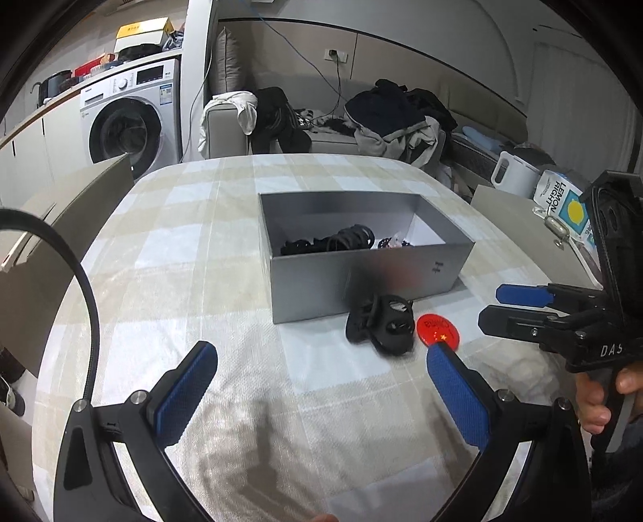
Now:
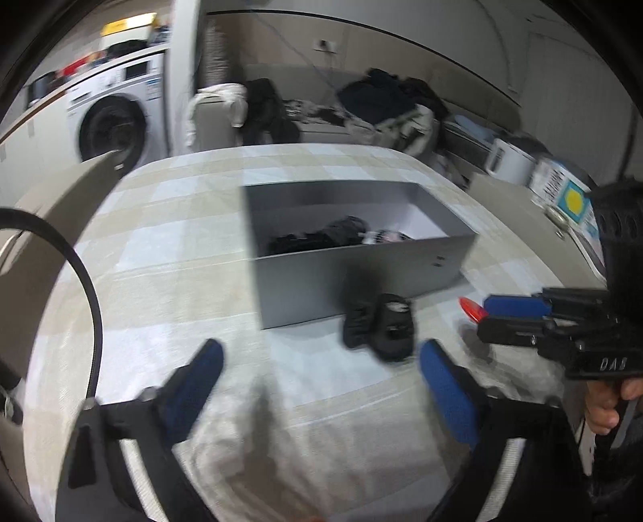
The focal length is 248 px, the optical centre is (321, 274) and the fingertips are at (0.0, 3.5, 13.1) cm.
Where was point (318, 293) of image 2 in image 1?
[326, 293]
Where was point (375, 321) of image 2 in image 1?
[378, 317]
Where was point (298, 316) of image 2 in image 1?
[308, 313]
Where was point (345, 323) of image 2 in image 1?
[351, 319]
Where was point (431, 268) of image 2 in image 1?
[431, 273]
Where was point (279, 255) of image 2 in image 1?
[288, 257]
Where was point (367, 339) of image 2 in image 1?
[371, 334]
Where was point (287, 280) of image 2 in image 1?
[298, 279]
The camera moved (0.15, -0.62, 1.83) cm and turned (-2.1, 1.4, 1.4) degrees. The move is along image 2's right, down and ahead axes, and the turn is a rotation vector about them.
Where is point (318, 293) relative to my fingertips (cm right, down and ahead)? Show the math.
In image 1: (326, 293)
Lens distortion: small
Without the rotation = (326, 293) rotated by (2.1, -1.4, -1.4) degrees = (320, 284)
Disparity in y = 284 - 293 = -9 px, too small to triangulate
Estimated depth ≈ 16.1 cm
Right of the camera = (x - centre x) * depth / focal length = (318 - 321) * 16.1 / 248 = -0.2 cm
Down from the camera = (y - centre y) * depth / focal length = (293 - 274) * 16.1 / 248 = 1.2 cm
Offset = (right, down, depth) - fingertips = (-0.2, 1.2, 16.1) - (0.0, 3.5, 13.1) = (-0.2, -2.3, 3.0) cm
Between the fingers? no
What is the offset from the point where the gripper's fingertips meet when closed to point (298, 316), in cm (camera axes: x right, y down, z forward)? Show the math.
In image 1: (308, 313)
Lens distortion: small
Without the rotation = (308, 313) rotated by (2.1, -1.4, -1.4) degrees = (303, 304)
Disparity in y = 304 - 316 = -12 px
Pixels from centre = 304 - 274 = 30 px
Depth = (focal length * move down - pixels from centre * move ahead) / disparity = (248 * (-0.62) - 30 * 1.83) / (-12) = (-153.76 - 54.9) / (-12) = -208.66 / (-12) = 17.4 cm
Right of the camera = (x - centre x) * depth / focal length = (298 - 321) * 17.4 / 248 = -1.6 cm
Down from the camera = (y - centre y) * depth / focal length = (316 - 274) * 17.4 / 248 = 2.9 cm
Offset = (right, down, depth) - fingertips = (-1.6, 2.9, 17.4) - (0.0, 3.5, 13.1) = (-1.6, -0.6, 4.3) cm
Between the fingers? no
